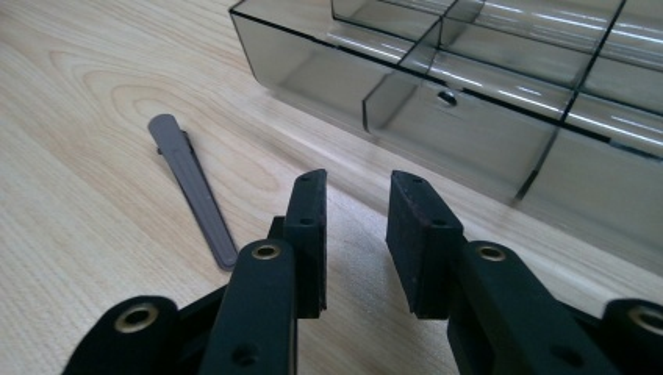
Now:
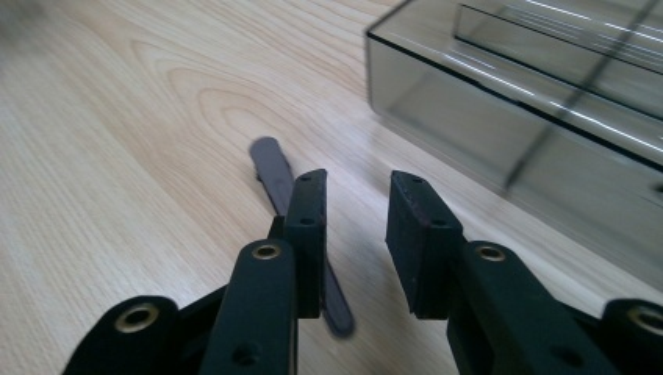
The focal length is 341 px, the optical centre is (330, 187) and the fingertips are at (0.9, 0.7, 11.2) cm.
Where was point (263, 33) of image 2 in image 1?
[173, 34]
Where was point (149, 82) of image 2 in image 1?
[65, 85]
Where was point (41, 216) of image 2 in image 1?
out of view
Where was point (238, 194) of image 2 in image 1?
[144, 169]
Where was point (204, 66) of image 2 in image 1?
[118, 67]
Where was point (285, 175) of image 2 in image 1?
[182, 145]
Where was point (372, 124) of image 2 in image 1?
[267, 98]
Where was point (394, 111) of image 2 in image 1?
[286, 86]
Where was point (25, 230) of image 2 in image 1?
out of view
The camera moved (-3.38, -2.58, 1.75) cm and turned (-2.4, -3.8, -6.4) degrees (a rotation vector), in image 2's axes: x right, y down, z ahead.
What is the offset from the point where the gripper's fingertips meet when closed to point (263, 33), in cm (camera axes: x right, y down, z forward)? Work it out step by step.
In image 1: (173, 34)
Lens distortion: small
Corrected for the turn = (173, 34) rotated by (2.4, 3.8, 6.4) degrees = (215, 5)
Parallax in x = 215 - 263 = -48 px
Pixels from centre = 215 - 330 = -115 px
Depth = (focal length · move right - pixels from centre · move ahead) / parallax = (341 · (-3.38) - (-115) · 1.75) / (-48) = (-1152.58 - (-201.25)) / (-48) = -951.33 / (-48) = 19.8 cm
Right of the camera = (x - centre x) · depth / focal length = (263 - 330) · 19.8 / 341 = -3.9 cm
Down from the camera = (y - centre y) · depth / focal length = (33 - 187) · 19.8 / 341 = -8.9 cm
Offset = (right, down, depth) - fingertips = (-3.9, -8.9, 19.8) - (0.9, 0.7, 11.2) = (-4.8, -9.6, 8.6) cm
Is that point where the fingertips would close? no
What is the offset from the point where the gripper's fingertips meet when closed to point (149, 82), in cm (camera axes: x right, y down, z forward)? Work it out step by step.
In image 1: (65, 85)
Lens distortion: small
Corrected for the turn = (65, 85) rotated by (2.4, 3.8, 6.4) degrees = (109, 47)
Parallax in x = 109 - 149 = -40 px
Pixels from centre = 109 - 330 = -221 px
Depth = (focal length · move right - pixels from centre · move ahead) / parallax = (341 · (-3.38) - (-221) · 1.75) / (-40) = (-1152.58 - (-386.75)) / (-40) = -765.83 / (-40) = 19.1 cm
Right of the camera ≈ -10.3 cm
Down from the camera ≈ -6.0 cm
Offset = (right, down, depth) - fingertips = (-10.3, -6.0, 19.1) - (0.9, 0.7, 11.2) = (-11.2, -6.7, 7.9) cm
Is that point where the fingertips would close? no
